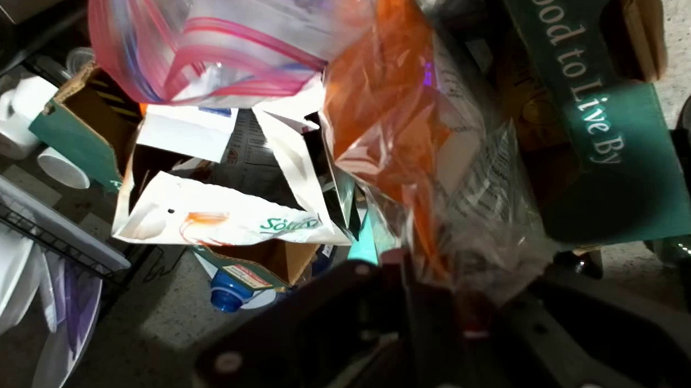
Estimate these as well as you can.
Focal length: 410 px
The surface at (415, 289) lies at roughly 10.5cm from the camera.
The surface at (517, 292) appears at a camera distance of 10.3cm.
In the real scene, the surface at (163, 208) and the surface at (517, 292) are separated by 40.2cm, point to point.
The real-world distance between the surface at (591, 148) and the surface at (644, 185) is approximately 5.8cm.
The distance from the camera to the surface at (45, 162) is 82.6cm.
